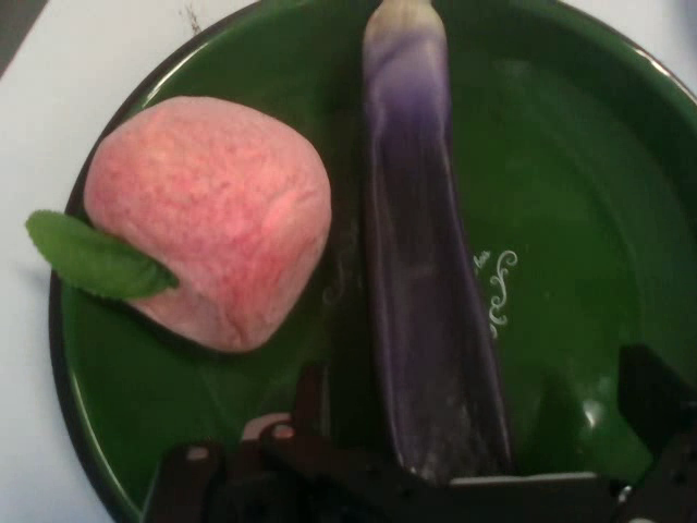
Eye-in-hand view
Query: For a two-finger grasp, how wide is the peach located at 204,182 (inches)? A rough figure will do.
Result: Probably around 3 in.
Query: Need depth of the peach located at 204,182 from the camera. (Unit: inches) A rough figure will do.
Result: 7 in or so.
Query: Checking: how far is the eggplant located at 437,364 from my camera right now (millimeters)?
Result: I'd say 187 mm.
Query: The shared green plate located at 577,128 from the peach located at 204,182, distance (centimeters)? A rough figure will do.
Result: About 14 cm, straight-line.
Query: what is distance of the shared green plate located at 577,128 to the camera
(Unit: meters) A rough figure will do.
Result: Its depth is about 0.25 m.
